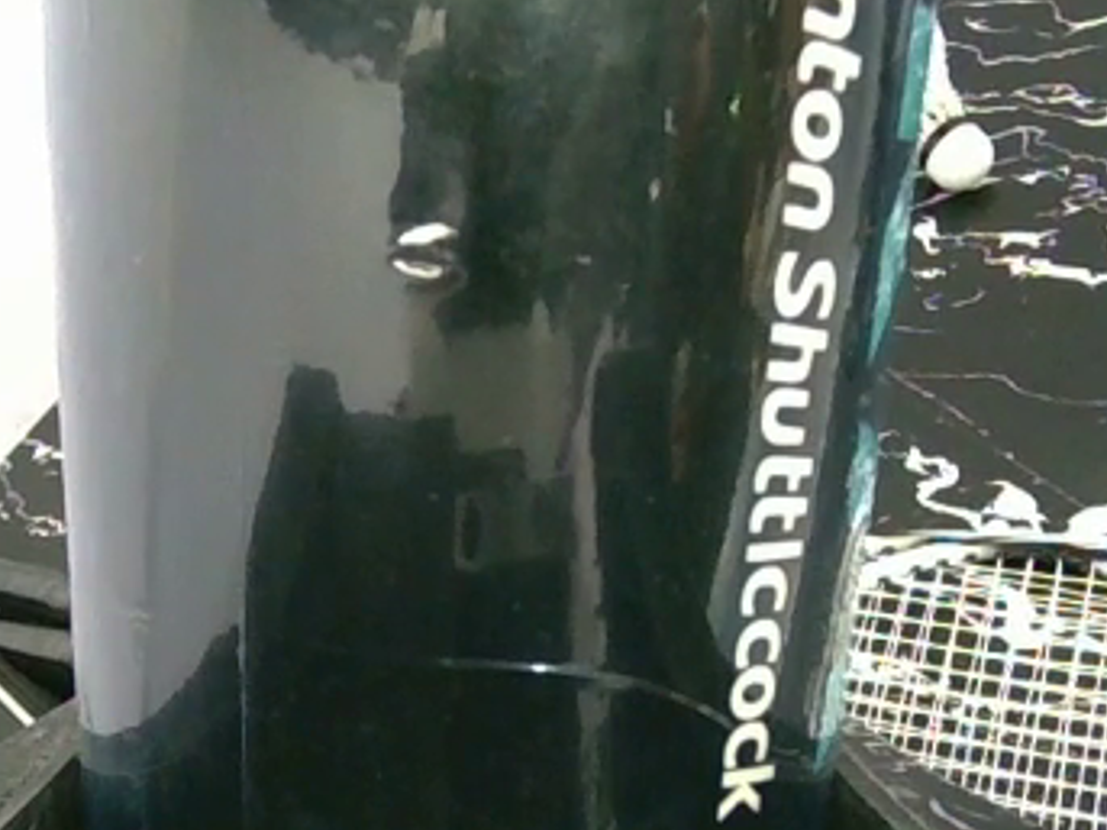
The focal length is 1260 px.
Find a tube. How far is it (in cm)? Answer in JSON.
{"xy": [482, 85], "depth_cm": 7.2}
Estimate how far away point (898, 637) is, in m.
0.423
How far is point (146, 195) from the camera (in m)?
0.081
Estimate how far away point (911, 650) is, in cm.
41.8
